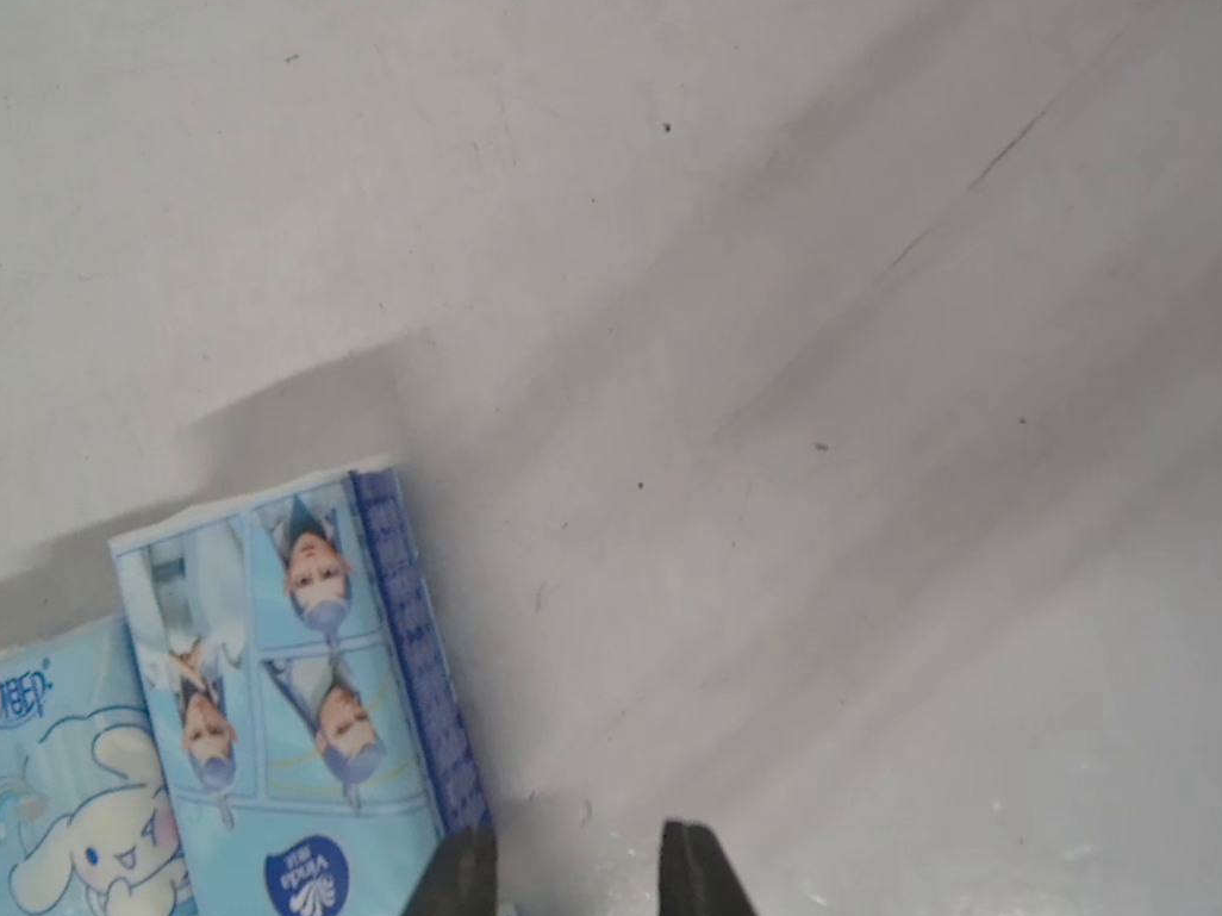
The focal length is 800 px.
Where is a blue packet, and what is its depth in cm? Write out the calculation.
Location: (293, 671)
Opposite edges: (161, 753), (449, 681)
Apparent size = √((449 - 161)² + (753 - 681)²) = 297 px
Physical size ≈ 5.3 cm
Depth = focal length · physical size / apparent size = 800 · 5.3 / 297 = 14.3 cm
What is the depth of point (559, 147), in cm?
15.1
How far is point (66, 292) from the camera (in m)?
0.185
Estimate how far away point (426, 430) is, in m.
0.160
